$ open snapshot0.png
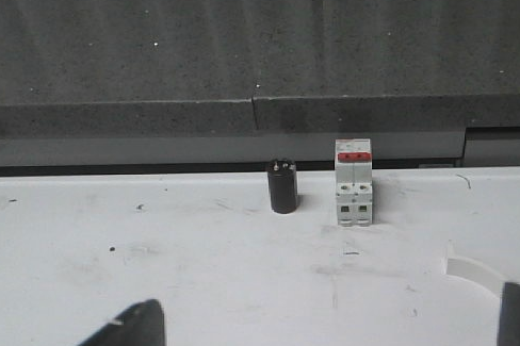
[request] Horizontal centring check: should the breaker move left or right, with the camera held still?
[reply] left
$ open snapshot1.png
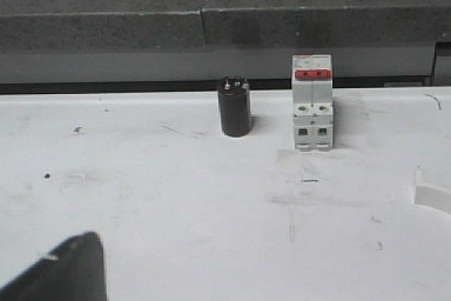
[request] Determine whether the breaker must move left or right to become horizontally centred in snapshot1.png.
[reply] left
